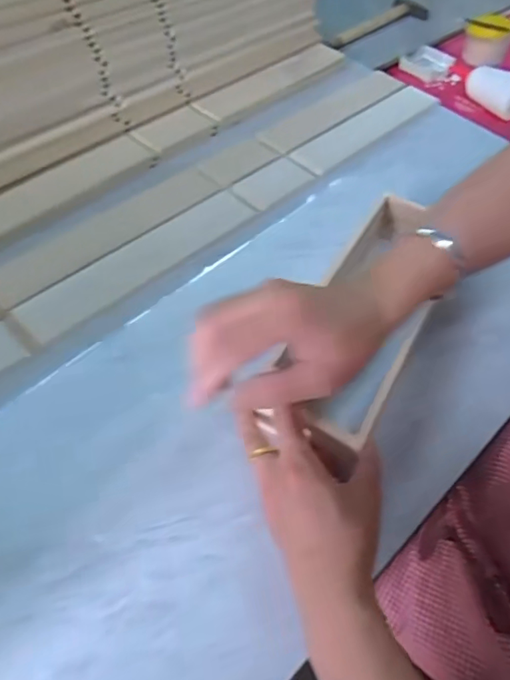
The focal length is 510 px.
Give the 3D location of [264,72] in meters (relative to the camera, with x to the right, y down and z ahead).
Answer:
(0.020, -0.405, 0.755)

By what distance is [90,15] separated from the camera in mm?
571

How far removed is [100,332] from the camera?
1.678 feet

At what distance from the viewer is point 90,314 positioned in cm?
52.4

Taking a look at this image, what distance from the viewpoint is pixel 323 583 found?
0.32 m

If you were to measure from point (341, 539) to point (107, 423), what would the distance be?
233mm

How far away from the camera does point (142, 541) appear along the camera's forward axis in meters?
0.41

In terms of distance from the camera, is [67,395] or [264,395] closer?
[264,395]

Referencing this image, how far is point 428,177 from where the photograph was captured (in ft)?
2.08

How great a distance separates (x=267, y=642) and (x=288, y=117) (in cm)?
63.4

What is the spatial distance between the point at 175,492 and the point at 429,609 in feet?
0.74

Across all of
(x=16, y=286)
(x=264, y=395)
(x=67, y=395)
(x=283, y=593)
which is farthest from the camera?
(x=16, y=286)

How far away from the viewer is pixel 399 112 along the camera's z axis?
27.85 inches

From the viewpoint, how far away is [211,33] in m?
0.68

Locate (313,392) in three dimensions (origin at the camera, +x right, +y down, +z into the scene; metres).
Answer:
(0.040, 0.033, 0.320)

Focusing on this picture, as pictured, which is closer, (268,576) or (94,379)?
(268,576)

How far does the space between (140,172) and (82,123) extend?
0.276 ft

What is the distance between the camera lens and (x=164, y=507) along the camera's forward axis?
0.42m

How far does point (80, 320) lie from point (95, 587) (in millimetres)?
239

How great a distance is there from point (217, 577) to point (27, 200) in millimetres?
466

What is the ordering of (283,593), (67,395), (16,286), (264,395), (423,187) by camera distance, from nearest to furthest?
(264,395)
(283,593)
(67,395)
(16,286)
(423,187)

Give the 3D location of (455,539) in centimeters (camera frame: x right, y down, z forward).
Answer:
(17.6, 17.2, 42.2)
